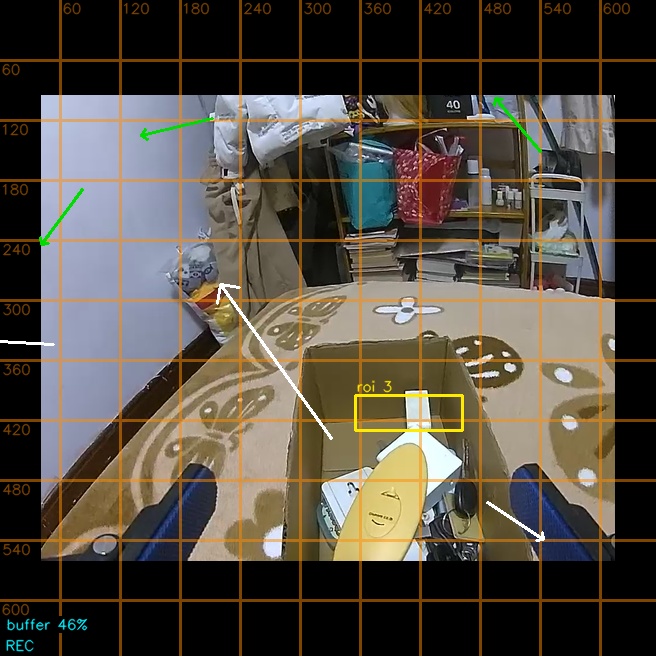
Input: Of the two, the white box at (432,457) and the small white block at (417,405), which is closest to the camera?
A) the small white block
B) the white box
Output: B
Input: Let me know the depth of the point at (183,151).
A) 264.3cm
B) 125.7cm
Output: B
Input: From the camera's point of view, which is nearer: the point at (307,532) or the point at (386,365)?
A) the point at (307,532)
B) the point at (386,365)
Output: A
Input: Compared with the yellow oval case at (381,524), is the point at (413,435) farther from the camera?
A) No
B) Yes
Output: B
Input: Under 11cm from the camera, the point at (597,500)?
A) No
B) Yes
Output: A
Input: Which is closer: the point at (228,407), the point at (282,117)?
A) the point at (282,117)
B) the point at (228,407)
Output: B
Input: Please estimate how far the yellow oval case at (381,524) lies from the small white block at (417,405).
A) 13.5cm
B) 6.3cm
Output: A
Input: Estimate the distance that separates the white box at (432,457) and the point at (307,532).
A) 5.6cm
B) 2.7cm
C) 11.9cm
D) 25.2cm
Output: C
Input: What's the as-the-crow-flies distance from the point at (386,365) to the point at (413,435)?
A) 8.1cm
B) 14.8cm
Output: A
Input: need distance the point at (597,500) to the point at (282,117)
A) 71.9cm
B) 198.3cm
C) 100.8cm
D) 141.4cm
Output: C
